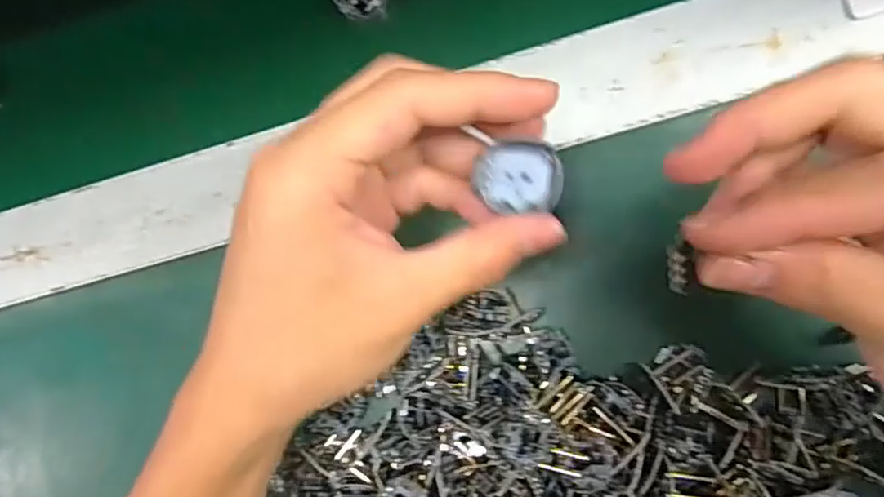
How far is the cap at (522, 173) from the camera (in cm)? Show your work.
Opposite edges: (471, 177), (563, 177)
True size ≈ 3.0 cm
Size in the image = 563 - 471 = 92 px
Focal length ≈ 630 px
Depth = focal length × true size / size in the image = 630 × 3.0 / 92 = 20.5 cm
